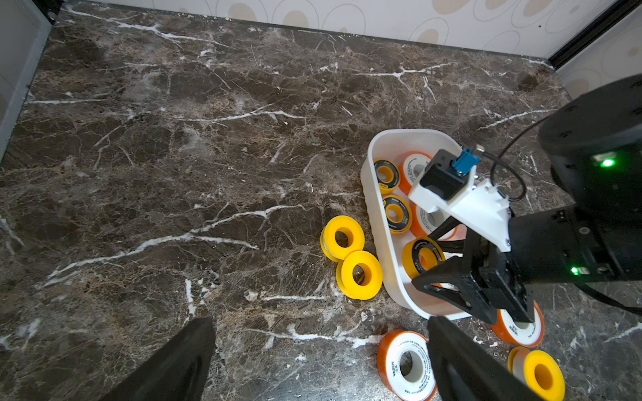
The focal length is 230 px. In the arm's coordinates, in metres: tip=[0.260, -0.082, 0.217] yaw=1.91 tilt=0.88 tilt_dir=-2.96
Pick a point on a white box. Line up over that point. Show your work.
White box: at (375, 215)
Where the gripper would land: (287, 309)
Error right in the picture ≈ 0.114 m
Error up in the picture ≈ 0.112 m
Picture right, in the arm's axes = (cos(yaw), sin(yaw)) = (cos(1.91), sin(1.91)) = (-0.333, 0.943)
Picture up, in the arm's axes = (-sin(yaw), cos(yaw)) = (-0.943, -0.333)
Move = error right × picture right + error up × picture up = 0.114 × (-0.333, 0.943) + 0.112 × (-0.943, -0.333) = (-0.144, 0.070) m
Goal = tip + move = (0.260, -0.082) + (-0.144, 0.070) = (0.116, -0.012) m
Distance to move = √((-0.144)² + 0.070²) = 0.160 m
Already lined up (within 0.02 m)? 0.160 ≥ 0.02, so no
